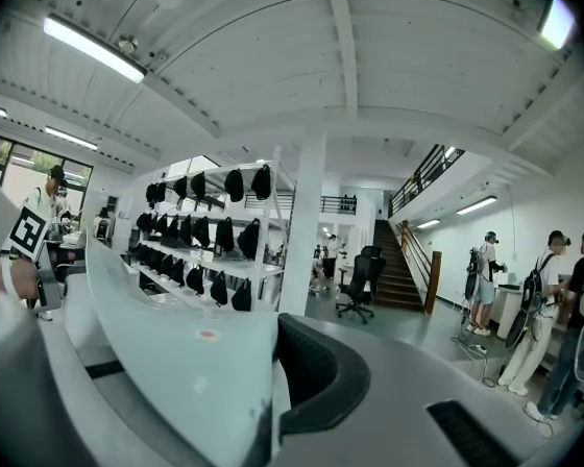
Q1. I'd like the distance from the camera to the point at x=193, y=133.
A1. 6.7 feet

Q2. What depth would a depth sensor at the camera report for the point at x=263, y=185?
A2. 3.4 feet

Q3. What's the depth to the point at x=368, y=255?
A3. 7.0 feet

